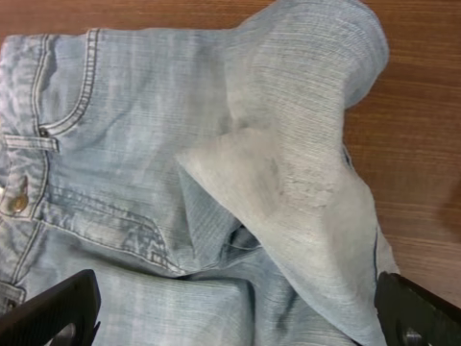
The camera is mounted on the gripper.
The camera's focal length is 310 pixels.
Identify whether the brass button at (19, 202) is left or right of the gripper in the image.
That's left.
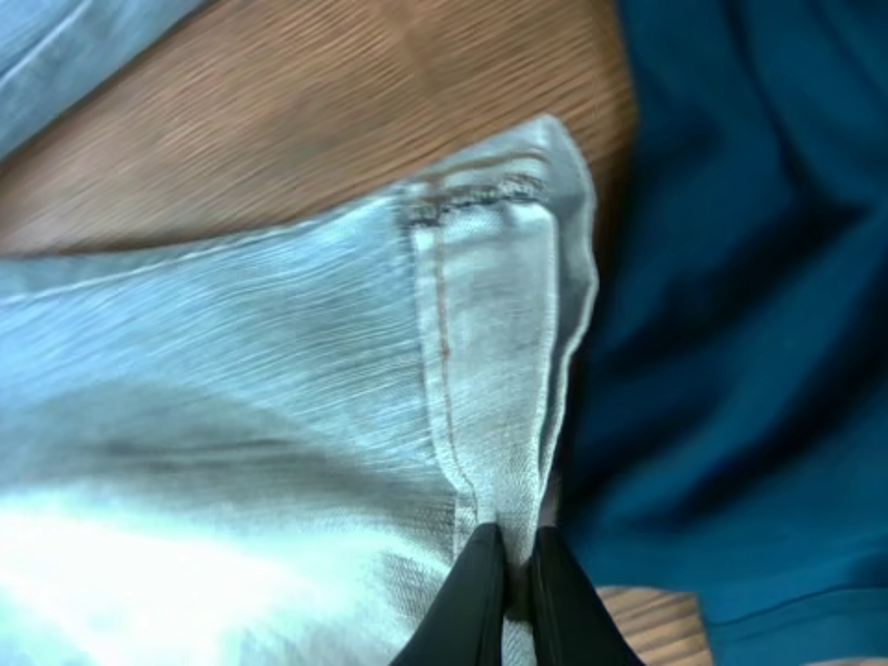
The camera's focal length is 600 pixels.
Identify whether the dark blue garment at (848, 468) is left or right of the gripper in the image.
That's right.
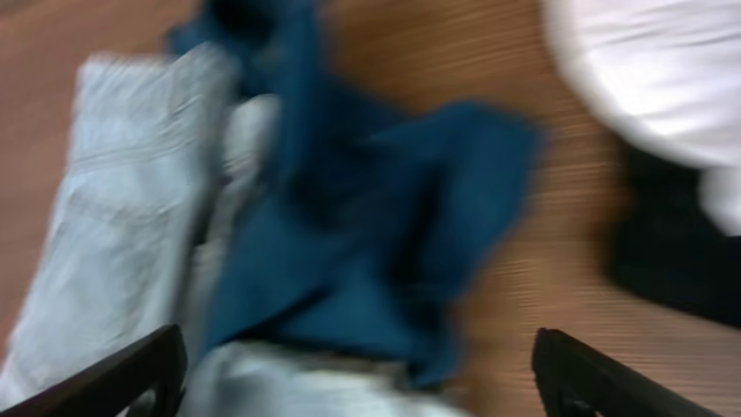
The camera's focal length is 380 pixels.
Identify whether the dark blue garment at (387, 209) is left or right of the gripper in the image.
That's right.
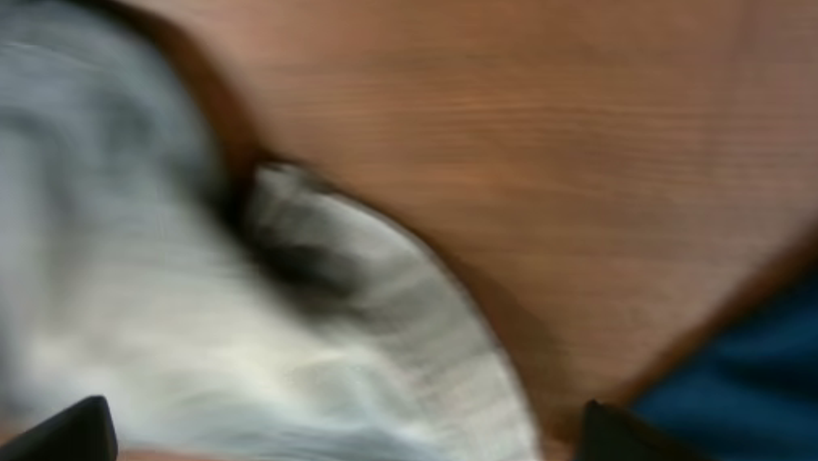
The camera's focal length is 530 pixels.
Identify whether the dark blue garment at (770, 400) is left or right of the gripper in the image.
That's right.
